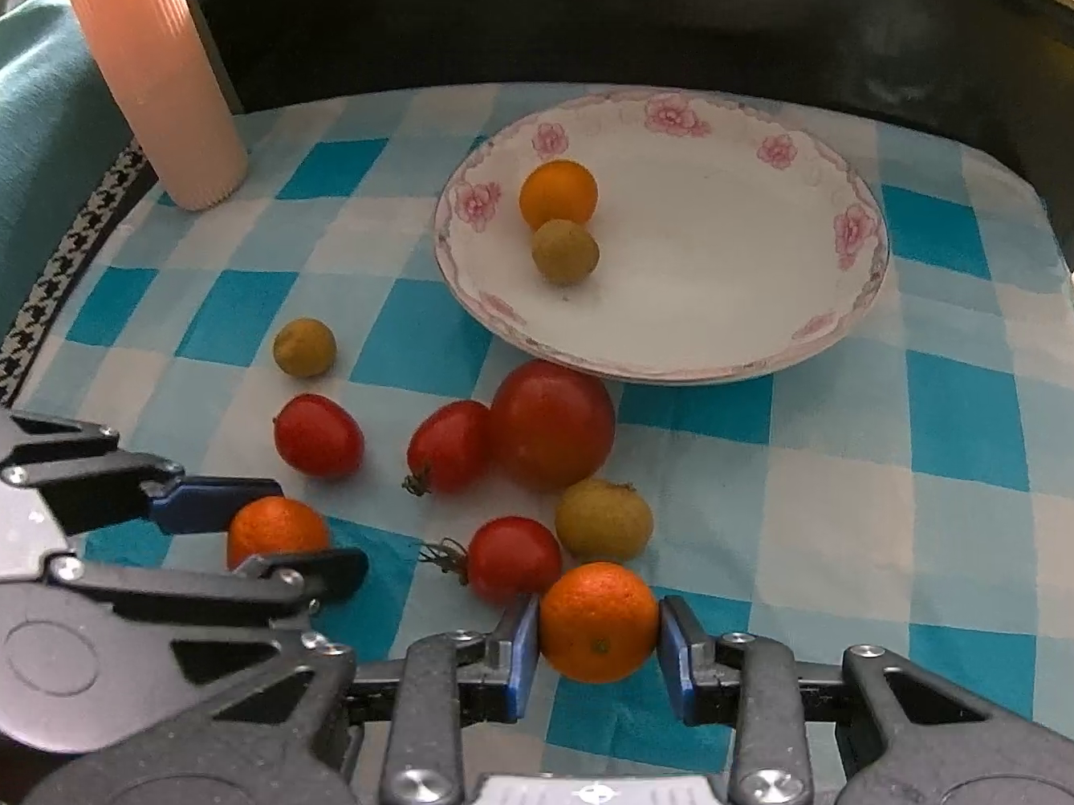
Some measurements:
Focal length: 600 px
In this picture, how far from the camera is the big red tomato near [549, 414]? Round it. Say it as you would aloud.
eighteen centimetres
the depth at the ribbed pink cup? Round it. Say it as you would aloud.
twenty-three centimetres
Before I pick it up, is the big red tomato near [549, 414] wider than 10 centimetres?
no
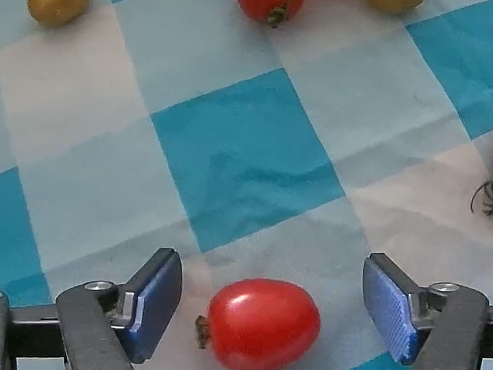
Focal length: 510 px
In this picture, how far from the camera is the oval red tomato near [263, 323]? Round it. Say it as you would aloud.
thirteen centimetres
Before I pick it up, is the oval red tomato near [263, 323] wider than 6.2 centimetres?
no
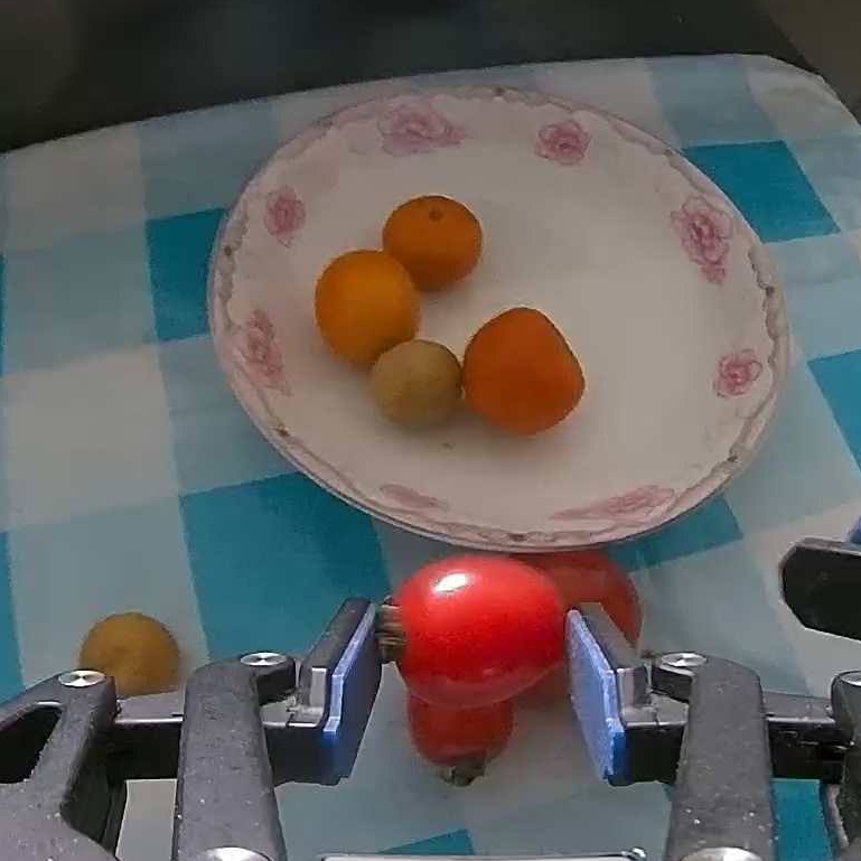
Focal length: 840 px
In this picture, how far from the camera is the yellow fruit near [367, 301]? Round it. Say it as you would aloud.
twenty-four centimetres
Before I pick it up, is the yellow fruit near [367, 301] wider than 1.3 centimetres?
yes
